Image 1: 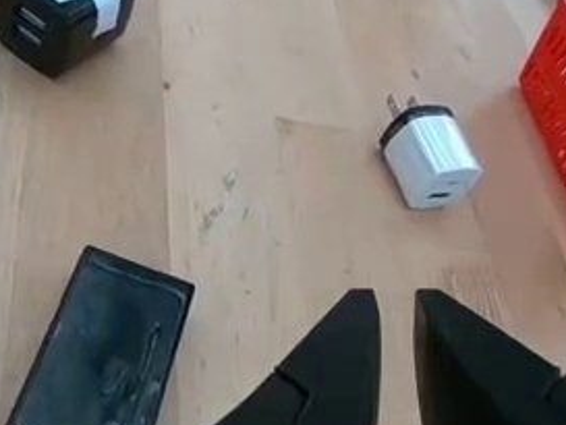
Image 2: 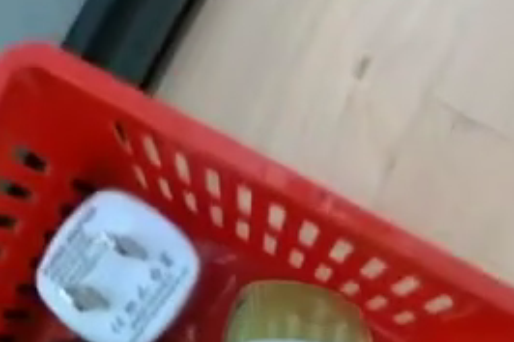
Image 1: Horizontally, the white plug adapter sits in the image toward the right.
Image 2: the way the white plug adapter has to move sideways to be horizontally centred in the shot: right.
